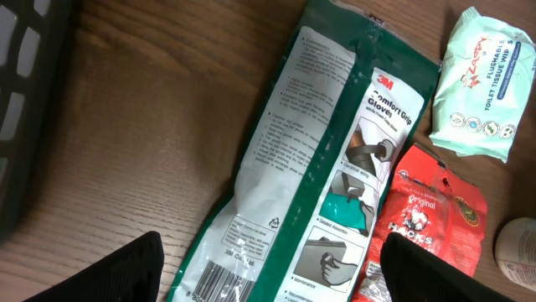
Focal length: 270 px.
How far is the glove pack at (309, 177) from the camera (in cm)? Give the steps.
Actual span ~ 12.0 cm
Endpoints: (246, 147), (379, 211)
Span in pixels = sqrt((379 - 246)**2 + (211 - 147)**2) = 148 px
Depth = focal length * actual span / span in pixels = 270 * 12.0 / 148 = 21.9 cm
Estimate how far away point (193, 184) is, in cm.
21.5
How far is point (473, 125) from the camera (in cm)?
23.9
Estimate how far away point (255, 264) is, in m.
0.190
